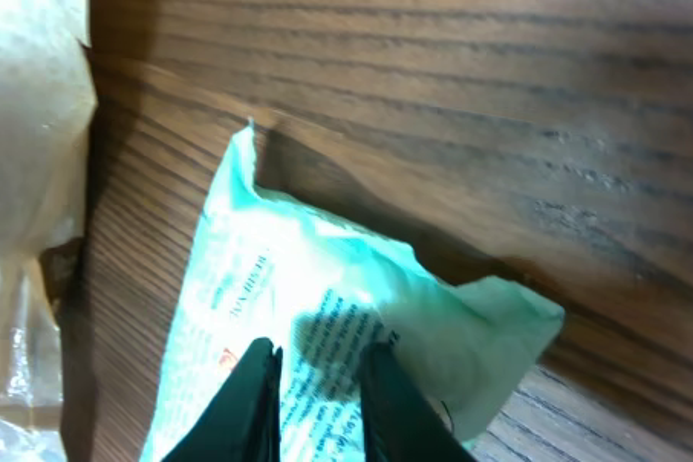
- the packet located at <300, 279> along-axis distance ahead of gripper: 0.5 inches
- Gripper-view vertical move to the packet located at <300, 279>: Up
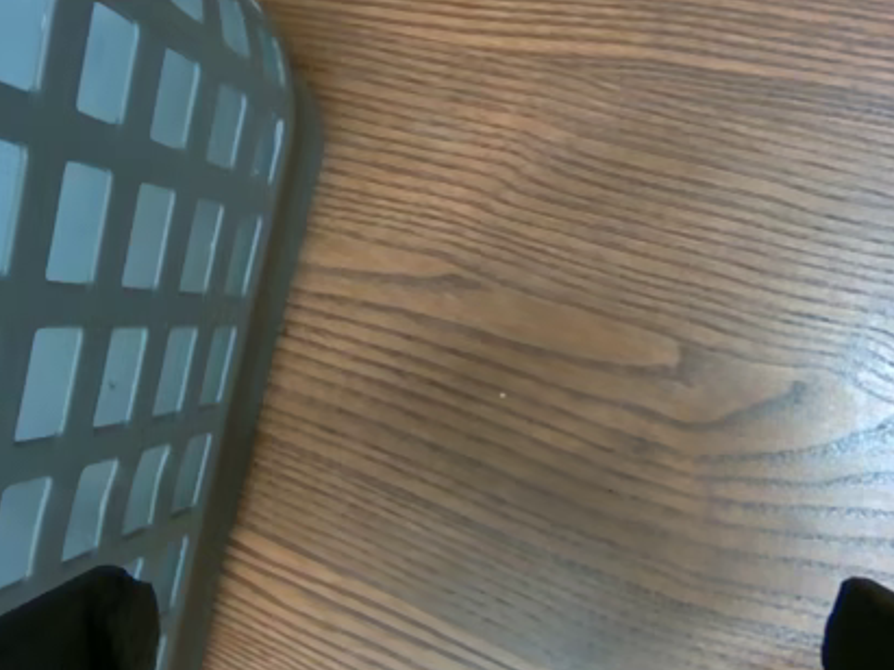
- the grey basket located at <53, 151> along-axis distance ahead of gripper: 2.9 inches
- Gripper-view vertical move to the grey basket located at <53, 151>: Up
